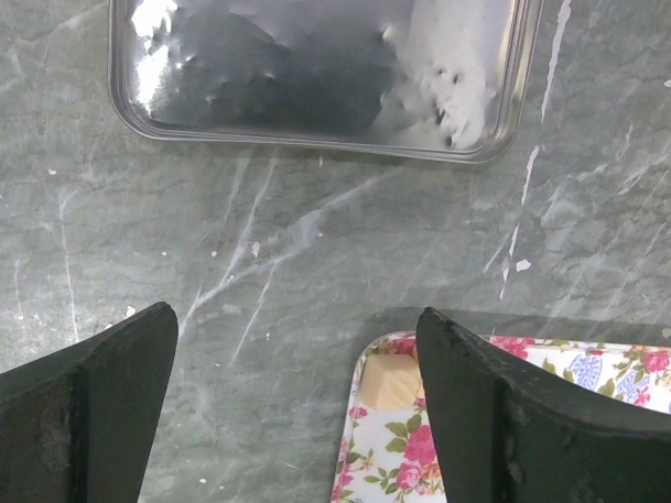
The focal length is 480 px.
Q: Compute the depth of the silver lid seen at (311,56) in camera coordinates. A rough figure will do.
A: approximately 21 centimetres
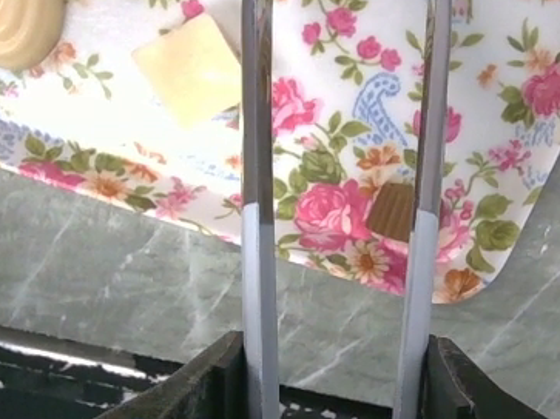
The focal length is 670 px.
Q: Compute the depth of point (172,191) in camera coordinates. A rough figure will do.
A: approximately 23 centimetres
